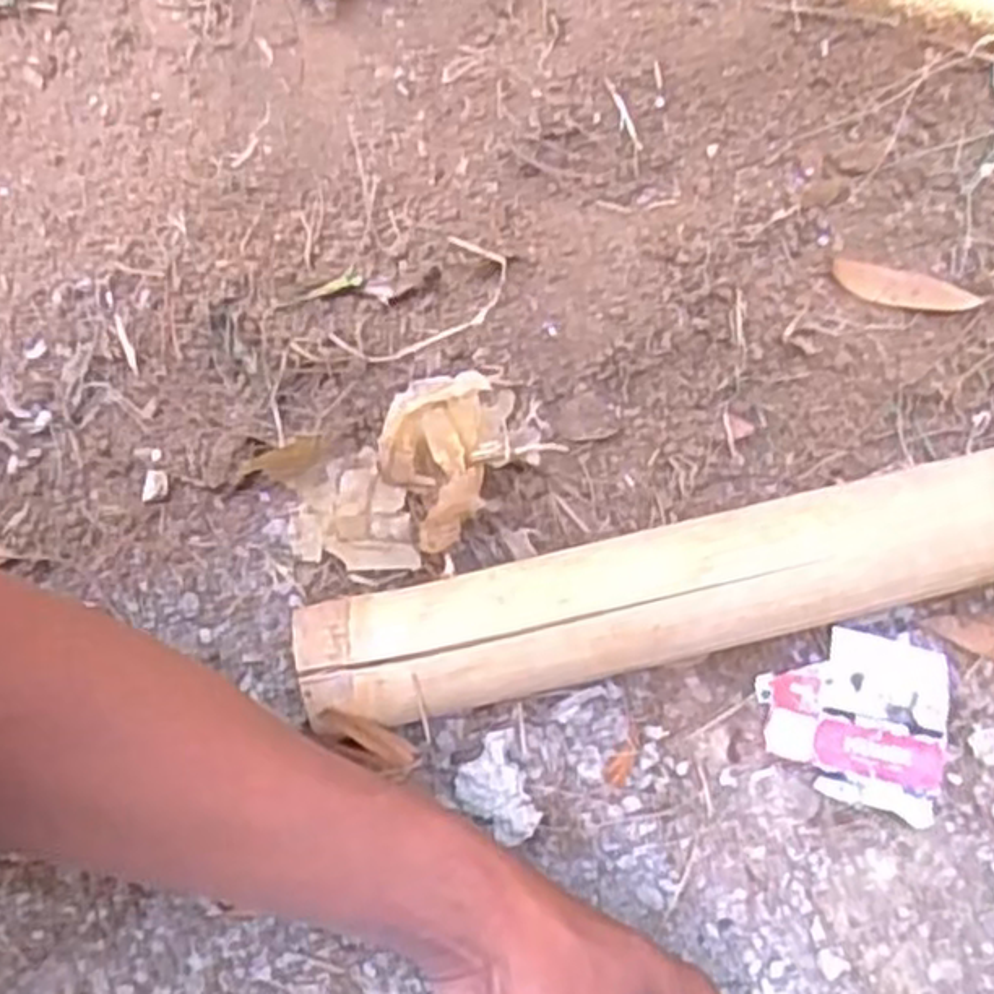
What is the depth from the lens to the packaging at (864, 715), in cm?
48.5
